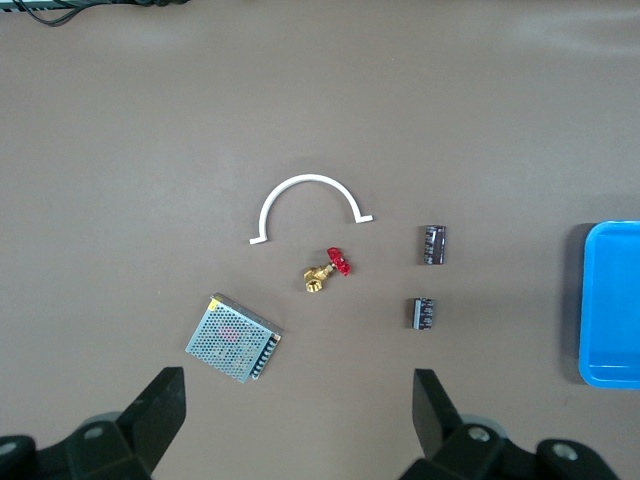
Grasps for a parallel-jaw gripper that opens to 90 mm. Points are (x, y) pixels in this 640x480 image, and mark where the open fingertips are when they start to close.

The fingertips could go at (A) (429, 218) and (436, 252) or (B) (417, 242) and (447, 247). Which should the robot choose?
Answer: B

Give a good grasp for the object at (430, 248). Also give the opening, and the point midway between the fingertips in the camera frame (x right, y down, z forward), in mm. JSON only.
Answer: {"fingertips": [[416, 243], [447, 245]], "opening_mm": 49, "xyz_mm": [176, 0, 626]}

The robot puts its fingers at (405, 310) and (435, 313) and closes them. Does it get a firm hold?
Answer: Yes

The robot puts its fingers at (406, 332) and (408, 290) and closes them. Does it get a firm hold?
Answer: No

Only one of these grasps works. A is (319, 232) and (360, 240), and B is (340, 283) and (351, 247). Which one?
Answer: B

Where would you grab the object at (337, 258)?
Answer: [[329, 266], [348, 254]]

